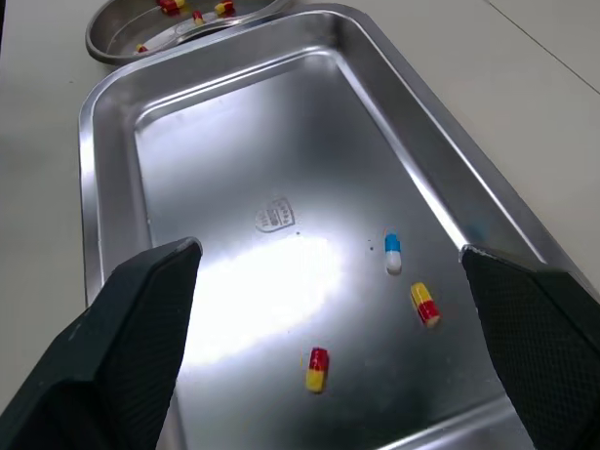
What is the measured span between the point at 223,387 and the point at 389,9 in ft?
1.025

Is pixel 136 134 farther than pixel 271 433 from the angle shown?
Yes

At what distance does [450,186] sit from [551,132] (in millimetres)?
88

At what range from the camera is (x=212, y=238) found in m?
0.222

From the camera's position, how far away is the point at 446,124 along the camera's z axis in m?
0.212

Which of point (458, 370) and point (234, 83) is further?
point (234, 83)

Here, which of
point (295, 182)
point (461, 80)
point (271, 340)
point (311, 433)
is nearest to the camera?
point (311, 433)

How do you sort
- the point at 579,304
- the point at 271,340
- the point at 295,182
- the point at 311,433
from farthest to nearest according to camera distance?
1. the point at 295,182
2. the point at 271,340
3. the point at 311,433
4. the point at 579,304

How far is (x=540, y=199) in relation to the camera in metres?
0.208

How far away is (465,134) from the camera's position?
208 millimetres

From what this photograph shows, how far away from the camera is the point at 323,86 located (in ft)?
0.907

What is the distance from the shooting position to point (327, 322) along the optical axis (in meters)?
0.188

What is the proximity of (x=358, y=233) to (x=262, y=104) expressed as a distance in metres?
0.126

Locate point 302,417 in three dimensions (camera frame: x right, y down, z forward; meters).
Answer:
(0.001, 0.086, 0.168)

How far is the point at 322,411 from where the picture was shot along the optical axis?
0.551 feet

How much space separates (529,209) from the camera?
0.178m

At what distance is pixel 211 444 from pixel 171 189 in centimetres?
15.0

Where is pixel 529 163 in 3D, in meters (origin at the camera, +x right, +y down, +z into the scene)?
(0.135, -0.036, 0.221)

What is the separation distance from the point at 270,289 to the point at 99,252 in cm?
9.3

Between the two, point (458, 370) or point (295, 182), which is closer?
point (458, 370)

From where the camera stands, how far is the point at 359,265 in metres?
0.201

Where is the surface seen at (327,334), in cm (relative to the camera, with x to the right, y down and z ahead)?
(1.3, 5.3, 18.5)

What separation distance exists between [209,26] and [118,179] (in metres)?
0.146
